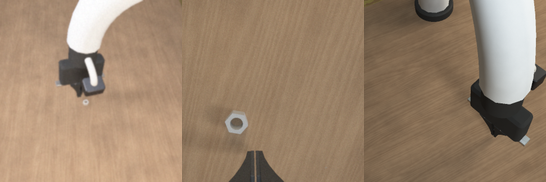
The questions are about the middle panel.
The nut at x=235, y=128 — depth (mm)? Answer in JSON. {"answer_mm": 116}
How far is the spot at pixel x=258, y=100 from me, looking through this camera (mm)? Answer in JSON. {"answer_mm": 118}
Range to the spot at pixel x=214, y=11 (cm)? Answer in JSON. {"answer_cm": 10}
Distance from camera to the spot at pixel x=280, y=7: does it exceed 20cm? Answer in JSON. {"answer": false}
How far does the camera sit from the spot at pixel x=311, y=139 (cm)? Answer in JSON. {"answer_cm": 13}
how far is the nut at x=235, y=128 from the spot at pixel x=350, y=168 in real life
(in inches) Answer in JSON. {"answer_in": 4}
